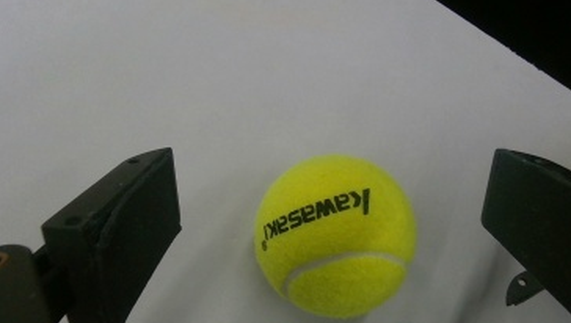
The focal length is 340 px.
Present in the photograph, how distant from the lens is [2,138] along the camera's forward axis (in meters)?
0.16

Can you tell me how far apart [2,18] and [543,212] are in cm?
25.3

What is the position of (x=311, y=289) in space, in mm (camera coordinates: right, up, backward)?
(9, -45, -120)

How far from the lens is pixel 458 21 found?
278mm

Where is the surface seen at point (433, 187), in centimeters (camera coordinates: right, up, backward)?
(9.1, -1.6, -20.6)

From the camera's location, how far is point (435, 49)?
10.12 inches

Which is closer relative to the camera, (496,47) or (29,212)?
(29,212)

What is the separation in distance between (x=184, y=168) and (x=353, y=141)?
3.91 inches

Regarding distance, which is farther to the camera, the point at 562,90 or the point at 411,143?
the point at 562,90

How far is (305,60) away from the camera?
0.22m

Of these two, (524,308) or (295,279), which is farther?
(524,308)

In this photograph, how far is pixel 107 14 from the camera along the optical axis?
201 mm

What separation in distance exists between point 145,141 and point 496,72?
0.857ft

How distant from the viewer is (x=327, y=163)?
12.8 cm

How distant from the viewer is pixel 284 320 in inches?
6.20

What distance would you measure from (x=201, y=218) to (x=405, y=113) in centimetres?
14.7

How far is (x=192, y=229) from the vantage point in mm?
164

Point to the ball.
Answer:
(334, 232)
